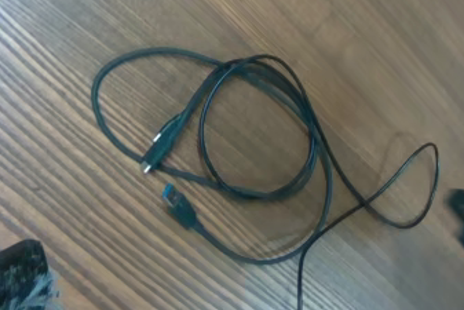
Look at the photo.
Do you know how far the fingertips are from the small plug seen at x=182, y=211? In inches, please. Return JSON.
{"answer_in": 10.2}
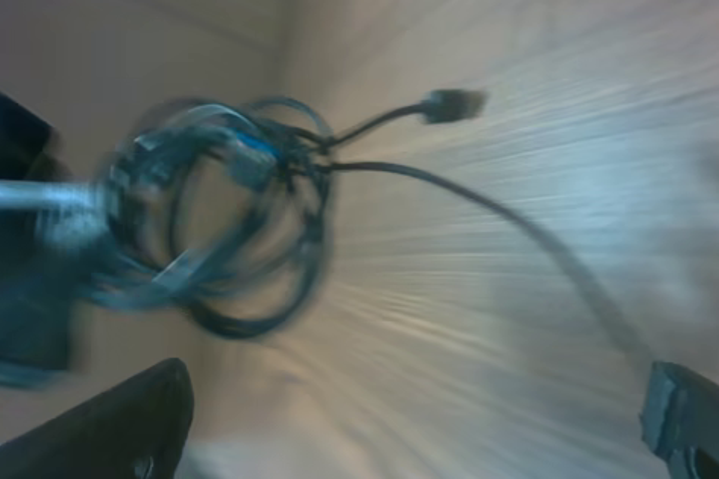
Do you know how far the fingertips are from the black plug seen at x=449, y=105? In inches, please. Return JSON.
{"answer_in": 12.7}
